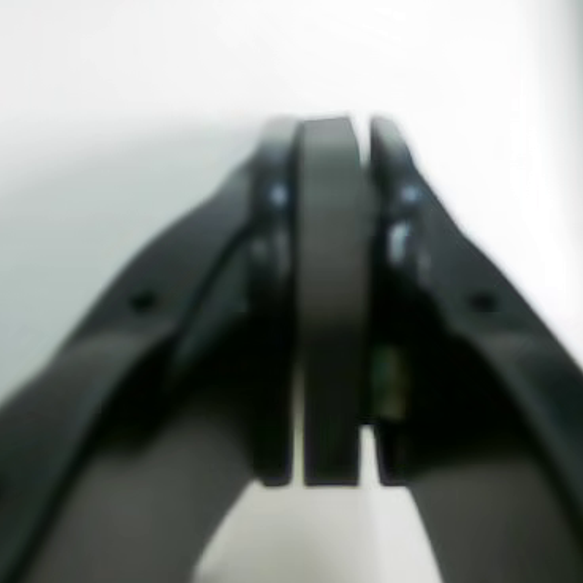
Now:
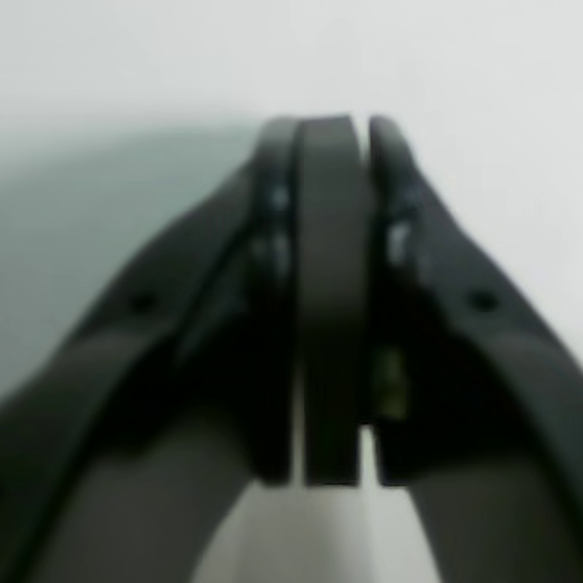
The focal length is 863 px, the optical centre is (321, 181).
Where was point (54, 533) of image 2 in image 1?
on the gripper
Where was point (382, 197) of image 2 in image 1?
on the gripper
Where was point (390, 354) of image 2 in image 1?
on the gripper
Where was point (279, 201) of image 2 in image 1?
on the gripper
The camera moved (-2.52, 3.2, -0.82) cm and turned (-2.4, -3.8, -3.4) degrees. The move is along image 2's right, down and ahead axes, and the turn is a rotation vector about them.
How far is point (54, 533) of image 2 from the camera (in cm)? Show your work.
In image 1: it moves with the camera, so can't triangulate
Depth ≈ 6.1 cm
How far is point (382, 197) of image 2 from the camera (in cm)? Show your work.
In image 1: it moves with the camera, so can't triangulate
Depth ≈ 10.1 cm
